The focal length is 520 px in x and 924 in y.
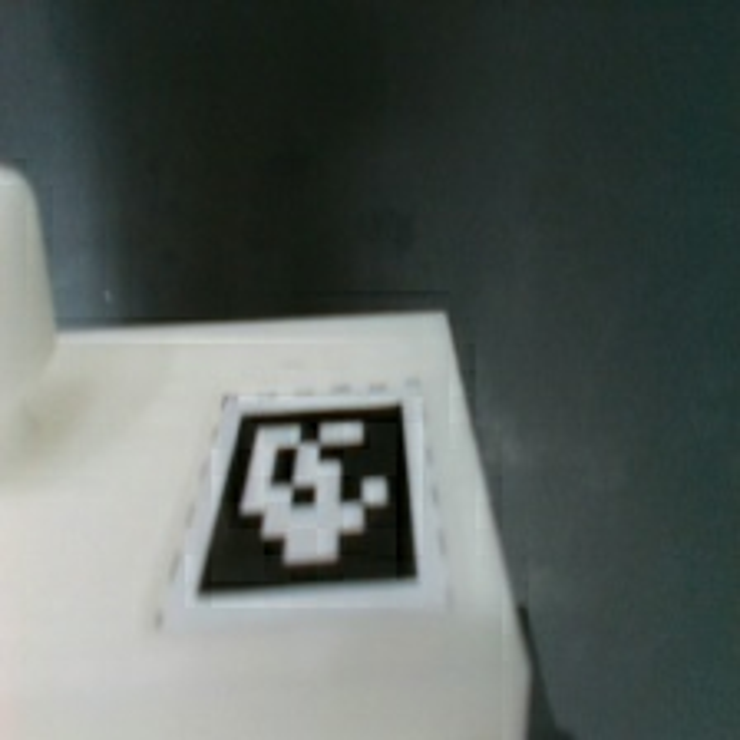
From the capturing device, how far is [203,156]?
0.415 feet

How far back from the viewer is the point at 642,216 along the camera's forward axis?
5.28 inches

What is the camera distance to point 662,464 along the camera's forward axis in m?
0.150

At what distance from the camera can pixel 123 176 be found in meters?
0.127

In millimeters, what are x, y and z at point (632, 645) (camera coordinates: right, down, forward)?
(81, 50, 164)

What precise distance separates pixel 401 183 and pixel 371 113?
1.2 centimetres

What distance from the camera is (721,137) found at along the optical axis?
13.1 cm

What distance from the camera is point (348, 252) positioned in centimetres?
13.3

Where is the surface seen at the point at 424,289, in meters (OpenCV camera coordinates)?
(0.013, -0.011, 0.136)

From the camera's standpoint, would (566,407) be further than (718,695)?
No

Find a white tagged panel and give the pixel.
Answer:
(315, 497)

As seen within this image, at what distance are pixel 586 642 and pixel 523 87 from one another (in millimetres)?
99

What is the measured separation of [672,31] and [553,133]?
3.0 cm

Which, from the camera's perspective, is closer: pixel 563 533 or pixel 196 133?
pixel 196 133

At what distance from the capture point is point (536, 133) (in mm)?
129

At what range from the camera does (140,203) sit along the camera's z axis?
0.421 feet

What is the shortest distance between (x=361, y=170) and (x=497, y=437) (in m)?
0.057

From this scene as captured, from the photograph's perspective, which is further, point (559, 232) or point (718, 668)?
point (718, 668)
